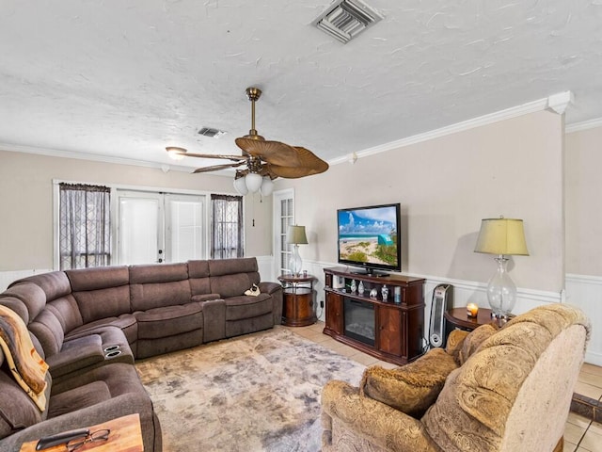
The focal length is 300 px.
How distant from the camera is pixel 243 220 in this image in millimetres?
5855

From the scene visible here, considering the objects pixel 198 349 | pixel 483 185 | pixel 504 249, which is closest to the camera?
pixel 504 249

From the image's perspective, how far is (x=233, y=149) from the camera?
4.23m

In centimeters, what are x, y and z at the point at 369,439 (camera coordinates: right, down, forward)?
(30, 94, 131)

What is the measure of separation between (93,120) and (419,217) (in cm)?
373

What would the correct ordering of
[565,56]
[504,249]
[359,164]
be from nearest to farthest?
[565,56]
[504,249]
[359,164]

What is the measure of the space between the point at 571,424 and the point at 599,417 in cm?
23

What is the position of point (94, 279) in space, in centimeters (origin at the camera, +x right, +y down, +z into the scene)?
(-253, 65, 362)

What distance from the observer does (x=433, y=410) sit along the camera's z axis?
3.75ft

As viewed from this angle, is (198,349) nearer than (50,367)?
No

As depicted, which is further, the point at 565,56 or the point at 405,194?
the point at 405,194

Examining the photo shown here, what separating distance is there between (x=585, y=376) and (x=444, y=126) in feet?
9.11

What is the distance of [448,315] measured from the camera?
2768 millimetres

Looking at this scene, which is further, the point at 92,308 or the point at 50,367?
the point at 92,308

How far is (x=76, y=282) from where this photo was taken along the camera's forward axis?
348 centimetres

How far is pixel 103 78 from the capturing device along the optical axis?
2209 millimetres

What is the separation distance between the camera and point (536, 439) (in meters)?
1.24

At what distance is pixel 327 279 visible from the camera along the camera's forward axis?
4293 millimetres

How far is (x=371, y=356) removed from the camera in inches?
136

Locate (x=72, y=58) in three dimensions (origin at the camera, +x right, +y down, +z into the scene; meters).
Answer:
(-1.50, -1.10, 1.95)

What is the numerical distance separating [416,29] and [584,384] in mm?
3321

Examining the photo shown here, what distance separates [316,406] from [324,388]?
105 cm

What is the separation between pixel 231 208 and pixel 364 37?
176 inches
